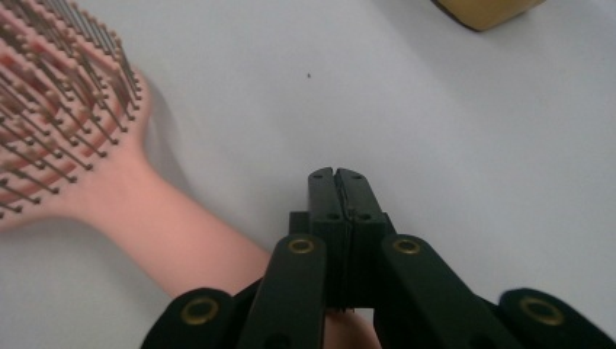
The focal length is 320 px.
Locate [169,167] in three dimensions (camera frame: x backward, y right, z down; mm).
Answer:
(-109, -48, -2)

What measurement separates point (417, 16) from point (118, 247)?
0.163 meters

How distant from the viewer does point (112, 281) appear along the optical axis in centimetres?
9.3

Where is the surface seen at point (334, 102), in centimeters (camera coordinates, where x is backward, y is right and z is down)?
(-12.9, 1.1, -2.9)

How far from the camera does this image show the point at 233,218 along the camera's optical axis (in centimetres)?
10.6

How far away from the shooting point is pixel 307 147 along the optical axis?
0.120 m

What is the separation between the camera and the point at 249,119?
12.0cm

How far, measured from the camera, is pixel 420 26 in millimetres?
154

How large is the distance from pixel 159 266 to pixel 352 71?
0.344ft

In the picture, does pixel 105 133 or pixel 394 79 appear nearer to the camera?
pixel 105 133

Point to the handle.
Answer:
(180, 237)

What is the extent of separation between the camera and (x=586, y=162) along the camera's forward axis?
13.9 cm

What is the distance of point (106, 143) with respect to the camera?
0.303ft

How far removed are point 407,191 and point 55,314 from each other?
118mm

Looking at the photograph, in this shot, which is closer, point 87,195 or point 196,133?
point 87,195

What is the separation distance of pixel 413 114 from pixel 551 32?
4.19 inches

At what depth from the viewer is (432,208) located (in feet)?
0.388

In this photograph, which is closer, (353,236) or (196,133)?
(353,236)
